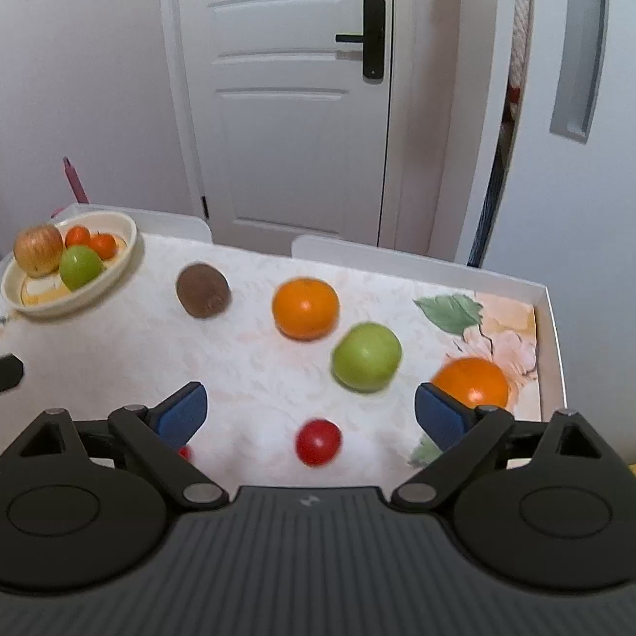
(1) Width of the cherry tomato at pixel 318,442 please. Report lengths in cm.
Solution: around 3.2 cm
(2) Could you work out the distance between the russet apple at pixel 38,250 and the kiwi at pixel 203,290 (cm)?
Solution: around 24.5 cm
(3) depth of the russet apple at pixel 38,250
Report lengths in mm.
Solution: around 362 mm
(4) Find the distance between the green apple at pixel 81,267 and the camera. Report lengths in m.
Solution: around 0.344 m
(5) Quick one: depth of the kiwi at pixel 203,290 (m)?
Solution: around 0.334 m
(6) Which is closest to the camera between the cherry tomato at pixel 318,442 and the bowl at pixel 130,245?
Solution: the cherry tomato
